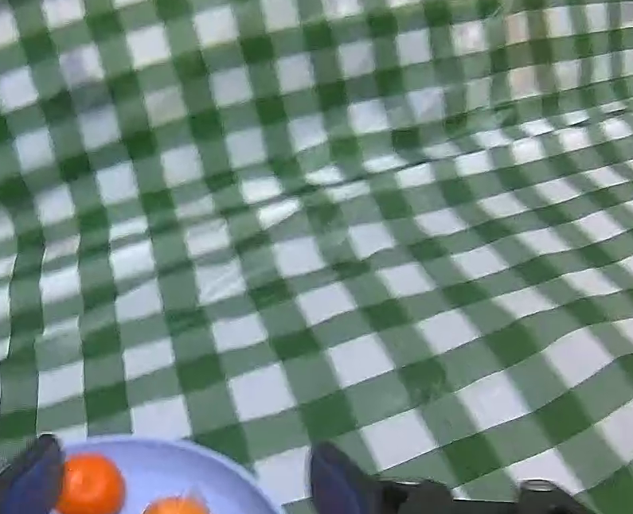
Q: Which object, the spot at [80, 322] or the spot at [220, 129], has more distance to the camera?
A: spot at [220, 129]
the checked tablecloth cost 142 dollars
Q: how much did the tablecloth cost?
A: it cost 142 dollars.
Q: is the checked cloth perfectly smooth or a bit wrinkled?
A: a bit wrinkled
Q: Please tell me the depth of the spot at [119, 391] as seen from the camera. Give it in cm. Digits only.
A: 34.1
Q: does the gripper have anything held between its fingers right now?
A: it doesn't look like it's gripping anything, though the bottom of the view is cut off.
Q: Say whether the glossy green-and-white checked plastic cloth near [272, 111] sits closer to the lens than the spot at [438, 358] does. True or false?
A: False
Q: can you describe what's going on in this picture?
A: a green and white checked cloth covers most of the view, with some creases in it. at the bottom left there's part of a pale blue plate with round orange items on it, and dark gripper parts show along the bottom edge.
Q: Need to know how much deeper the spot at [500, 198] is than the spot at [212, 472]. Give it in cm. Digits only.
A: 21.8
